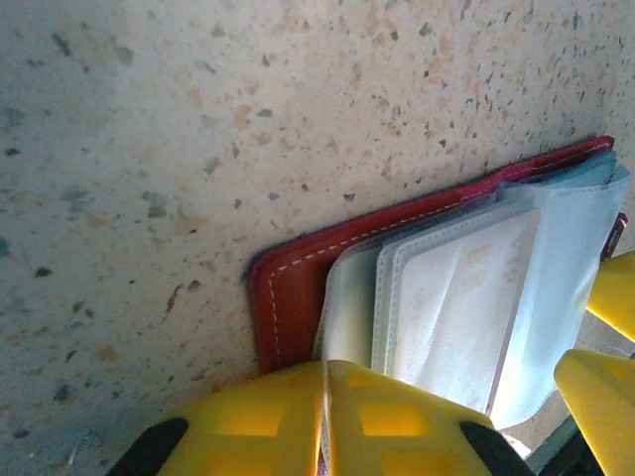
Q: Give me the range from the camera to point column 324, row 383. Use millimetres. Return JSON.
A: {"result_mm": 81}
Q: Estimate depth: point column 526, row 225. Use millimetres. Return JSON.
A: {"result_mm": 106}
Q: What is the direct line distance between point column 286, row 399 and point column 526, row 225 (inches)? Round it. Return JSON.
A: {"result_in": 3}
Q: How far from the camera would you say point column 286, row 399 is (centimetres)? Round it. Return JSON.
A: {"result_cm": 7}
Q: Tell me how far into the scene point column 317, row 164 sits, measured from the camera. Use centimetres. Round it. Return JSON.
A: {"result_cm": 7}
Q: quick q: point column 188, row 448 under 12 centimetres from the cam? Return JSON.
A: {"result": true}
